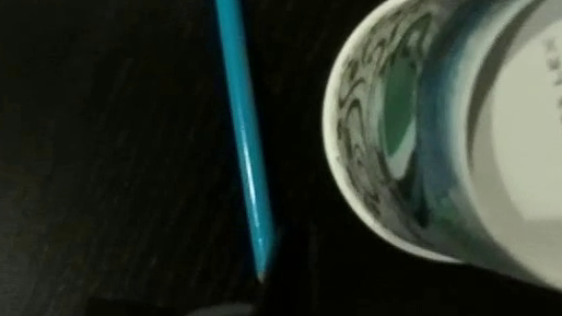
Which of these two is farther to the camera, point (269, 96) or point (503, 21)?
point (269, 96)

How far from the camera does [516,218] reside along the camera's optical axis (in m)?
0.142

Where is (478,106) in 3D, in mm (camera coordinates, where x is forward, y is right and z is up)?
(140, 35, 9)

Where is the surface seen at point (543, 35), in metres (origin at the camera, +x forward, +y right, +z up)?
(0.140, 0.047, 0.022)

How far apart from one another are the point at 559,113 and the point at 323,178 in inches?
4.50

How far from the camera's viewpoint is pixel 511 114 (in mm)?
141

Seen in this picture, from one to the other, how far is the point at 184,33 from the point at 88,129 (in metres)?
0.040

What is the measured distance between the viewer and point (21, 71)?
0.801 ft

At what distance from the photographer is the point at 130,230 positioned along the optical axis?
0.248 metres

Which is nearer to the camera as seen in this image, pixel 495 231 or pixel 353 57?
pixel 495 231

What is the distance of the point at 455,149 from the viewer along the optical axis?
14.3cm

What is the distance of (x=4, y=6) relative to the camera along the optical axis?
0.797 feet

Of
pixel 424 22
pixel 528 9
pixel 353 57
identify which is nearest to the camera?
pixel 528 9

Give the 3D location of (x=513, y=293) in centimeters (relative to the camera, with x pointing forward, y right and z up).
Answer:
(25.3, 7.5, -4.4)

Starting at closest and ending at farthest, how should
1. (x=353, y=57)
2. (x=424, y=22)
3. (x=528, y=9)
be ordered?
1. (x=528, y=9)
2. (x=424, y=22)
3. (x=353, y=57)

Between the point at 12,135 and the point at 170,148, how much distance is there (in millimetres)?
45

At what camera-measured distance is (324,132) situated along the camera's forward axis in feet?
0.802

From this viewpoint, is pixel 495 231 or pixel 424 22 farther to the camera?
pixel 424 22

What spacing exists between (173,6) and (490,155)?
0.132 m

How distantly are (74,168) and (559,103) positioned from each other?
0.503ft

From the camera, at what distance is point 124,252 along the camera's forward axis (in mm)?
248

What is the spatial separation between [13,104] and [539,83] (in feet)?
0.530

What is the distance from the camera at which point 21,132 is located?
0.245m
